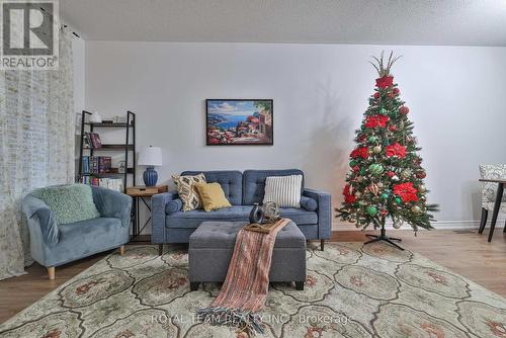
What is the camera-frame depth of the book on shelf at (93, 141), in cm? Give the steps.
Edge pixels: (83, 141), (101, 141)
Physical size across the view ≈ 23.2 cm
Apparent size = 101 − 83 = 18 px
Focal length ≈ 230 px
Depth = focal length × physical size / apparent size = 230 × 23.2 / 18 = 296.4 cm
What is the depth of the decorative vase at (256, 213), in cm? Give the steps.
Edge pixels: (255, 203), (255, 223)
Physical size across the view ≈ 17.0 cm
Apparent size = 223 − 203 = 20 px
Depth = focal length × physical size / apparent size = 230 × 17.0 / 20 = 195.5 cm
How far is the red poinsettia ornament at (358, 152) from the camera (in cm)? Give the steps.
Edge pixels: (350, 153), (369, 153)
Physical size across the view ≈ 21.9 cm
Apparent size = 369 − 350 = 19 px
Depth = focal length × physical size / apparent size = 230 × 21.9 / 19 = 265.1 cm
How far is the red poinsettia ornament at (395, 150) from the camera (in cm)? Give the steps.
Edge pixels: (385, 150), (406, 150)
Physical size across the view ≈ 23.9 cm
Apparent size = 406 − 385 = 21 px
Depth = focal length × physical size / apparent size = 230 × 23.9 / 21 = 261.8 cm
